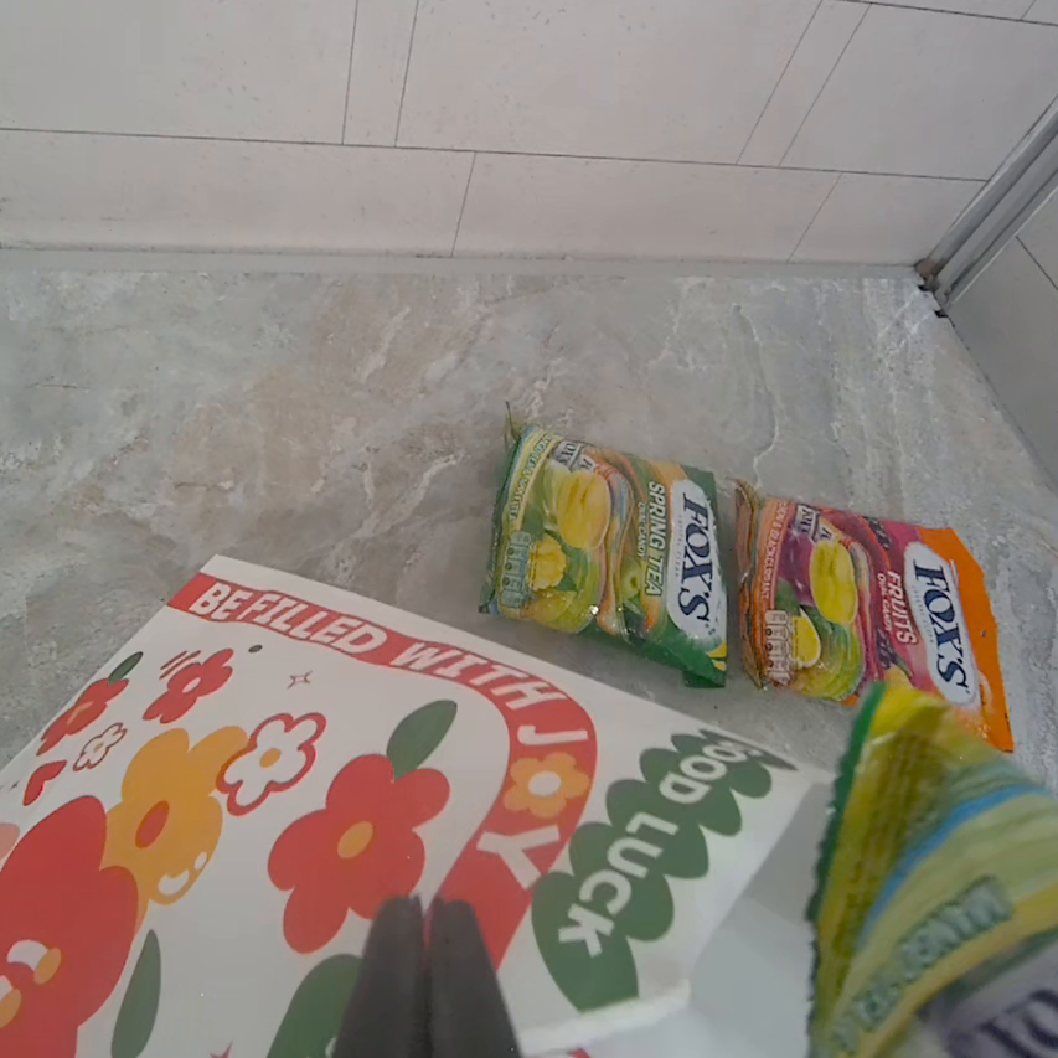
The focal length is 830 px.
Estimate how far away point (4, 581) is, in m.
0.437
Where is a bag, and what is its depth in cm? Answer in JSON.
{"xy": [609, 524], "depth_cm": 48.0}
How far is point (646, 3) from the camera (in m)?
0.533
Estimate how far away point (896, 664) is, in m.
0.465
